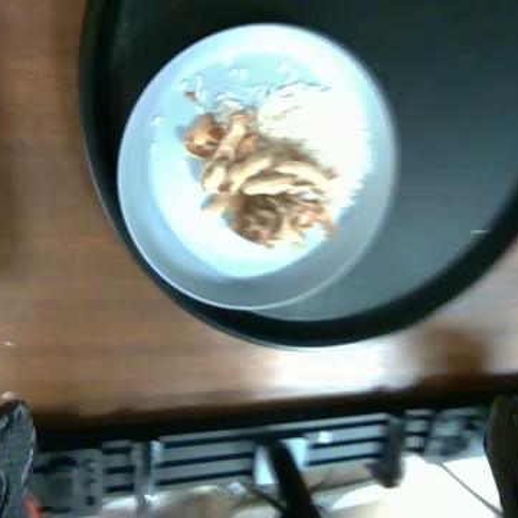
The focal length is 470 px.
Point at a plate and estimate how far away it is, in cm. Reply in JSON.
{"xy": [163, 171], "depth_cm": 30.0}
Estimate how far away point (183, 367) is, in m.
0.369
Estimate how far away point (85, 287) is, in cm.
32.2
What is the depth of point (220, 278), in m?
0.337
